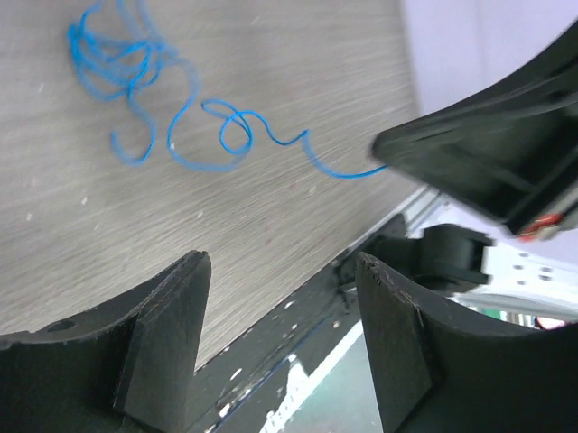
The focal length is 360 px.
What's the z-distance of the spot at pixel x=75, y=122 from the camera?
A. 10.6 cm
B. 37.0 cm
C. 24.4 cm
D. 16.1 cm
C.
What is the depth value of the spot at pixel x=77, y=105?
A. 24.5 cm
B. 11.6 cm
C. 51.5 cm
A.
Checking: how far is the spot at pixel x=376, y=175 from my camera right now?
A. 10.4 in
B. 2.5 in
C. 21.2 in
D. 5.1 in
C.
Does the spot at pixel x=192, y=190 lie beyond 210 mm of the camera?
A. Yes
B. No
A.
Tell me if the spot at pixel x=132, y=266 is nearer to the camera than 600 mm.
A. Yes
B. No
A.
